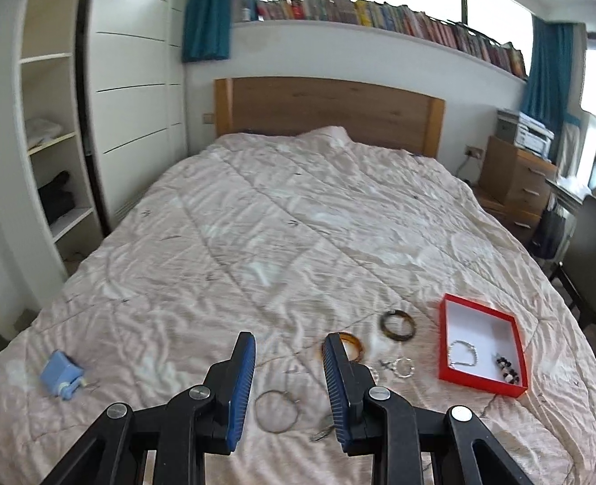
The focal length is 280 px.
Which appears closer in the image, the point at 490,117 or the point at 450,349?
the point at 450,349

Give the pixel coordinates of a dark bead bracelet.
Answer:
(507, 368)

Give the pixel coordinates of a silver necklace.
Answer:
[462, 352]

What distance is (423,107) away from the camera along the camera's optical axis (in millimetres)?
1592

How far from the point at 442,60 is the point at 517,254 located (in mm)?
1504

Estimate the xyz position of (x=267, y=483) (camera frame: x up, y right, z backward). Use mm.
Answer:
(-312, -38, -258)

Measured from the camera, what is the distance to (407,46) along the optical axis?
56.29 inches

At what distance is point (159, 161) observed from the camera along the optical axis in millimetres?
1490

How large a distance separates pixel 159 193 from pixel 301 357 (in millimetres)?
889

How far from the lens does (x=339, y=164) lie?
129.9 cm

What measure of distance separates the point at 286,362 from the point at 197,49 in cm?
192.4

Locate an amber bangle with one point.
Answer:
(353,341)

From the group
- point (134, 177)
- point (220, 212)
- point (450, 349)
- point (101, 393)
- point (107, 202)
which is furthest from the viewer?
point (134, 177)

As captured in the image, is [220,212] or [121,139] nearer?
[220,212]

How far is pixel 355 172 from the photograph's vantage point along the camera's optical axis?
4.111 ft

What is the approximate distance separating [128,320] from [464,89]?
7.412ft

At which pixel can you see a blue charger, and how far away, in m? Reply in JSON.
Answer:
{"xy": [61, 374], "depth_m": 0.316}

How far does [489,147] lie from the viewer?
166.8 cm

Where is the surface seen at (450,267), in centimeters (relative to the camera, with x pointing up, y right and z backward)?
(-6.1, 43.6, -70.5)

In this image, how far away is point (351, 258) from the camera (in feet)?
2.282

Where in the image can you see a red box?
(447, 323)

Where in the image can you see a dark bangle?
(398, 325)

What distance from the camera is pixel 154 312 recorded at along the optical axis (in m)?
0.488
